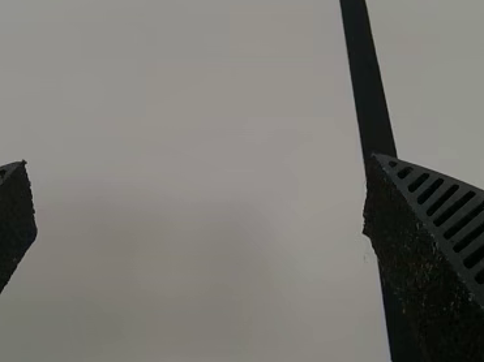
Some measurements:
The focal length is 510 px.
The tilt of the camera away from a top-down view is 38 degrees.
